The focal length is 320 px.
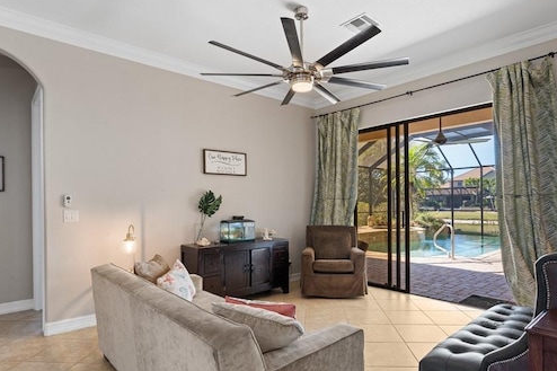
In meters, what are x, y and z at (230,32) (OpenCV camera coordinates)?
(-0.48, -1.57, 3.50)

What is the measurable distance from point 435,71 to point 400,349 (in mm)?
3334

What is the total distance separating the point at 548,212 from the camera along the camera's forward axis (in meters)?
3.10

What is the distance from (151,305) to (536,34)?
4269 millimetres

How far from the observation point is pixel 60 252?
337 cm

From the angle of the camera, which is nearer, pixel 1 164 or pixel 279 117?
pixel 1 164

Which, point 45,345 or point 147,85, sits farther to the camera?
point 147,85

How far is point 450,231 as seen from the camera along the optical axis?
4.47 m

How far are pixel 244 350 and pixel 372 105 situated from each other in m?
4.36

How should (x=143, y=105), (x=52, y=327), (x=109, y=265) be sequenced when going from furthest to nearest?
(x=143, y=105) → (x=52, y=327) → (x=109, y=265)

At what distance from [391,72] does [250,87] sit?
1.99 meters

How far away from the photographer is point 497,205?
3.54 m

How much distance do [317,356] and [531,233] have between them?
9.58 feet

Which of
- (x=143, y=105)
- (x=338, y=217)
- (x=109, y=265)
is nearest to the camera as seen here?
(x=109, y=265)

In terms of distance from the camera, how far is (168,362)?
5.07 ft

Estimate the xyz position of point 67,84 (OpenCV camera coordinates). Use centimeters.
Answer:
(-212, -101, 349)

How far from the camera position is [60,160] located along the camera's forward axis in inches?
134

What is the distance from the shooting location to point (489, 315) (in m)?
2.20

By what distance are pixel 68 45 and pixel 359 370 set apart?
398cm

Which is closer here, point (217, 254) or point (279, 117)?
point (217, 254)

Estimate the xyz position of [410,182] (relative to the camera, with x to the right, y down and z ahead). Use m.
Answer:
(1.90, -0.04, 4.55)

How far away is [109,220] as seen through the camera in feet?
12.0

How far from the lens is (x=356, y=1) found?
2.91m
